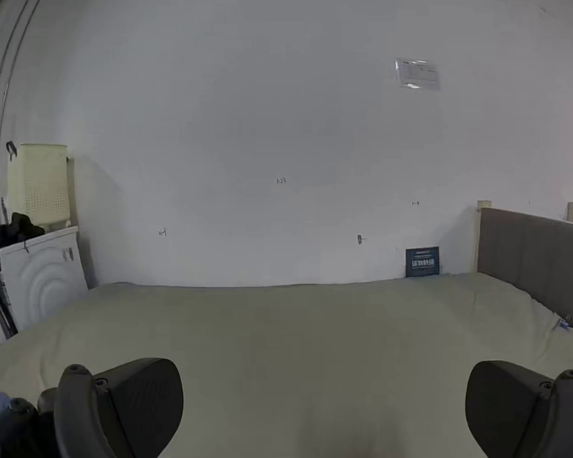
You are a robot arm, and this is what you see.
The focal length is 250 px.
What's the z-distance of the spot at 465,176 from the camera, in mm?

1013 mm

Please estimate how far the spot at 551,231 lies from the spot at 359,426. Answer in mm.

801 mm

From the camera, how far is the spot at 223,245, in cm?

120.6 cm

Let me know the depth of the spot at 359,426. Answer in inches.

13.9 in

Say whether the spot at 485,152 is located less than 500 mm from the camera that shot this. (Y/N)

N

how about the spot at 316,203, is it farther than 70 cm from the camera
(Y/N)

Y

